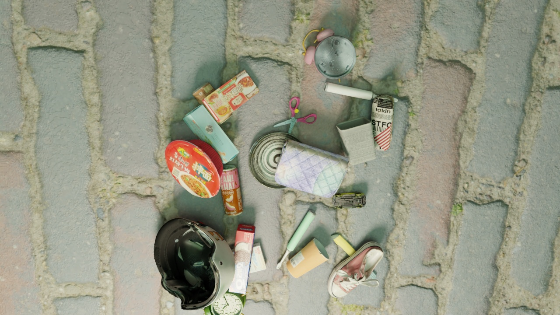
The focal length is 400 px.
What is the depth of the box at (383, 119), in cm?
118.2
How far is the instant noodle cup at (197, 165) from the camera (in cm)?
114.0
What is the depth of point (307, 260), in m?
1.225
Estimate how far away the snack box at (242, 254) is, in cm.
122.8
